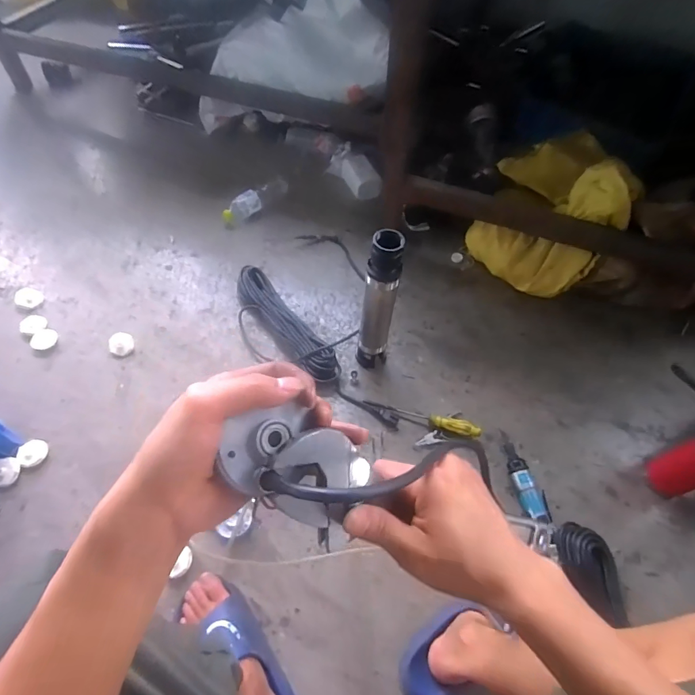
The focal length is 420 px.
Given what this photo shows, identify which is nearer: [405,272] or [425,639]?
[425,639]

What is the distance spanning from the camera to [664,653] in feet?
1.11

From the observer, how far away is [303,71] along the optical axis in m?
1.43

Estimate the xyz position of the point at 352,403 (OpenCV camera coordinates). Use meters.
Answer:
(0.012, 0.133, 0.996)

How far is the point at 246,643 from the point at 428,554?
55.2 centimetres

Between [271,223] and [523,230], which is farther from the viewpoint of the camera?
[271,223]

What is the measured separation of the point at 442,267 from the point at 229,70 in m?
1.04

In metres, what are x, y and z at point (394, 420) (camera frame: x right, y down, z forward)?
(0.104, 0.162, 0.930)

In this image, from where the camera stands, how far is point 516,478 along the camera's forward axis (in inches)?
34.49

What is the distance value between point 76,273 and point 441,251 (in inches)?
42.31

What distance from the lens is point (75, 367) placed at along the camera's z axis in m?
1.00

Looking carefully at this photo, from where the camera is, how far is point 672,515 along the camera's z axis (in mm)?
862

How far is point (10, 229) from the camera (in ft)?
4.23

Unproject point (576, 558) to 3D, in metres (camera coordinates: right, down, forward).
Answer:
(0.428, 0.395, 0.783)

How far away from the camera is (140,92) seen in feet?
5.70

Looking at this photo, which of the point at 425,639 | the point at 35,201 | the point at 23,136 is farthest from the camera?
the point at 23,136

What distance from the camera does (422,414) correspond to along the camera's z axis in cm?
95.9

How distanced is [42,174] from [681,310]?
6.863 ft

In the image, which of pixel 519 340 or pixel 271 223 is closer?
pixel 519 340

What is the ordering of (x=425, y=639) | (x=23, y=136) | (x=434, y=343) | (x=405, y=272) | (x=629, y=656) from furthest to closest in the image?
1. (x=23, y=136)
2. (x=405, y=272)
3. (x=434, y=343)
4. (x=425, y=639)
5. (x=629, y=656)

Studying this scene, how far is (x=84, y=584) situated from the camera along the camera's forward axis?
0.23 metres

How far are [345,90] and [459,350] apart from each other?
0.97 meters

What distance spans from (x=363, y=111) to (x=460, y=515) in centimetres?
148.6
